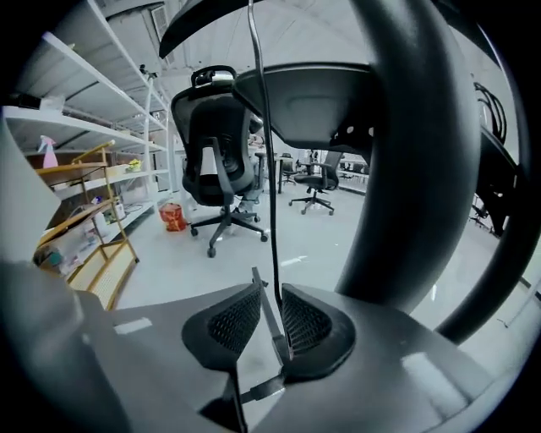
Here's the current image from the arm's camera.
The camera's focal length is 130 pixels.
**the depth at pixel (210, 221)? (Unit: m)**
1.047 meters

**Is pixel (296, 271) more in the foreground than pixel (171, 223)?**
yes

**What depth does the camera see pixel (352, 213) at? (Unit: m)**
1.688 meters

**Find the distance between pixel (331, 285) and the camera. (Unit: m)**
0.609 meters

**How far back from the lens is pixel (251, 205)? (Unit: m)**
1.267 meters

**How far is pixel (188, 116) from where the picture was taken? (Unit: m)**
0.545 meters

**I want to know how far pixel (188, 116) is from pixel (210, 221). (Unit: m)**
0.795 meters

